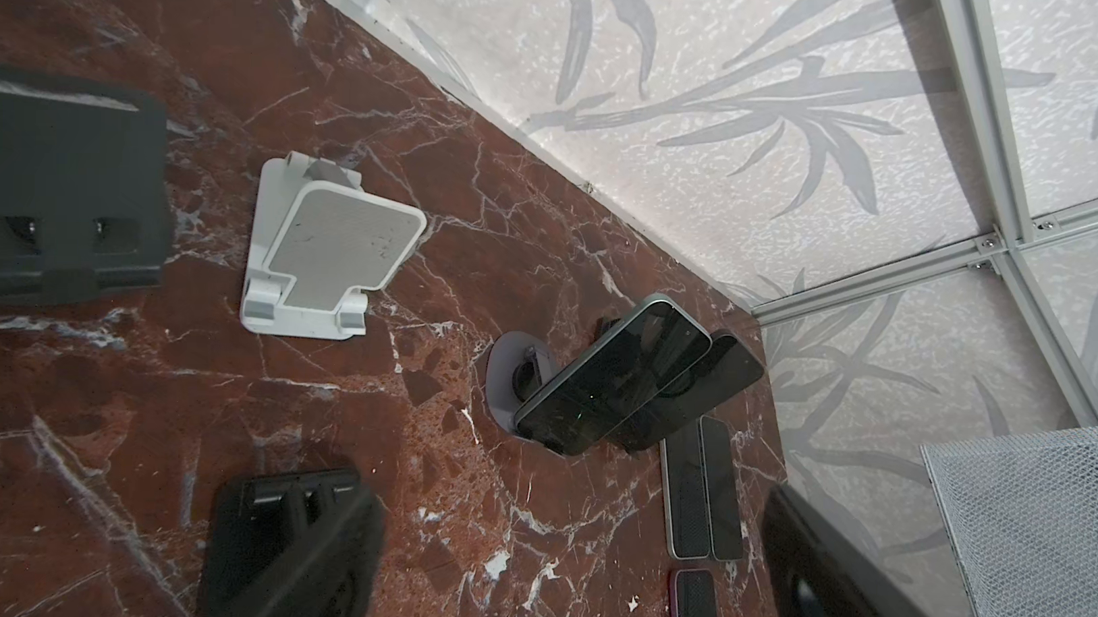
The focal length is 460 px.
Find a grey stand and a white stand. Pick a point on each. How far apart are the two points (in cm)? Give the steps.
Grey stand: at (509, 346), depth: about 39.7 cm
White stand: at (334, 237), depth: about 24.4 cm
Offset across the image: about 11.1 cm
Depth offset = 39.7 - 24.4 = 15.3 cm
Distance = sqrt(offset across the image^2 + depth offset^2) = sqrt(11.1^2 + 15.3^2) = 18.9 cm
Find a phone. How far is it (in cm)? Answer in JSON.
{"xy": [717, 445], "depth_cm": 57.8}
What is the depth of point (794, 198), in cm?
64.1
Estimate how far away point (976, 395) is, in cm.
64.1
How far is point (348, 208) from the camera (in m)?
0.233
